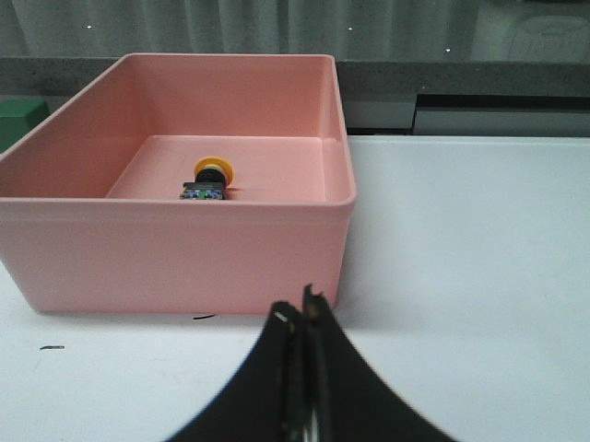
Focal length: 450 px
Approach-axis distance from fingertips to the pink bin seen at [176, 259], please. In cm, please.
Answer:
16.3 cm
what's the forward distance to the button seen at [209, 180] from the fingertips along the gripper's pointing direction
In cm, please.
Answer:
31.0 cm
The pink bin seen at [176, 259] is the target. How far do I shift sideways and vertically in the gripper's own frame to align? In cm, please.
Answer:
7.8 cm left, 6.1 cm down
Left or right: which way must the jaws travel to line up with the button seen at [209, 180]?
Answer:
left
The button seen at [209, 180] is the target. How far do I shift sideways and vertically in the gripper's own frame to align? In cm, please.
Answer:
8.3 cm left, 5.2 cm down
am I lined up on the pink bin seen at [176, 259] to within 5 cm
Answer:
nope
